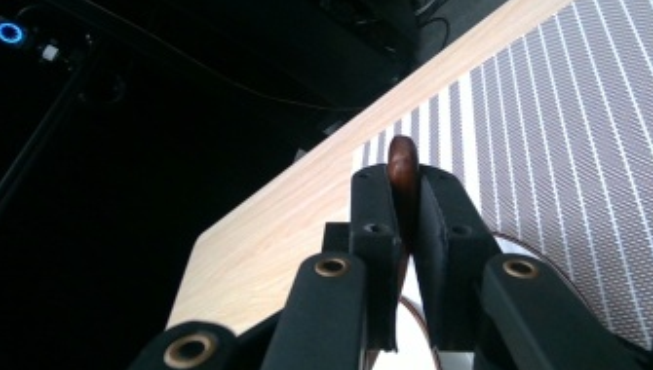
**Question:** What depth would a depth sensor at the camera report for the point at (x=143, y=226)?
**Answer:** About 4.4 feet.

**Question:** What depth would a depth sensor at the camera report for the point at (x=242, y=37)?
**Answer:** About 4.9 feet.

**Question:** What depth would a depth sensor at the camera report for the point at (x=476, y=160)?
**Answer:** About 1.0 feet.

**Question:** What depth would a depth sensor at the camera report for the point at (x=437, y=24)?
**Answer:** About 5.7 feet.

**Question:** What depth would a depth sensor at the camera report for the point at (x=133, y=24)?
**Answer:** About 4.4 feet.

**Question:** What depth would a depth sensor at the camera report for the point at (x=287, y=148)?
**Answer:** About 5.8 feet.

**Question:** Please compute the straight-line distance between the point at (x=459, y=230) and the point at (x=476, y=160).
**Answer:** About 0.8 feet.

**Question:** What's the 3D distance the point at (x=143, y=226) to the point at (x=133, y=24)?
**Answer:** About 2.1 feet.

